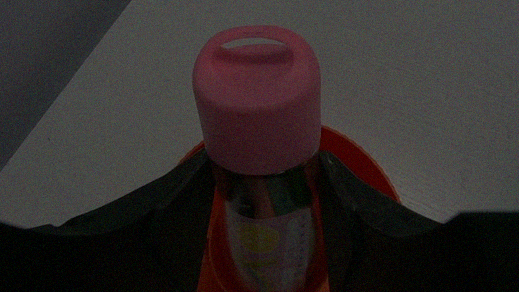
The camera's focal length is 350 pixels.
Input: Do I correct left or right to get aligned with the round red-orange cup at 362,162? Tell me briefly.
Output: From what I can see, right.
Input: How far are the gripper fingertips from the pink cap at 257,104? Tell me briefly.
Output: Around 1.9 inches, I'd say.
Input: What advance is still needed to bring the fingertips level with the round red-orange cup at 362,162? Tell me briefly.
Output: The round red-orange cup at 362,162 is 1.1 inches ahead.
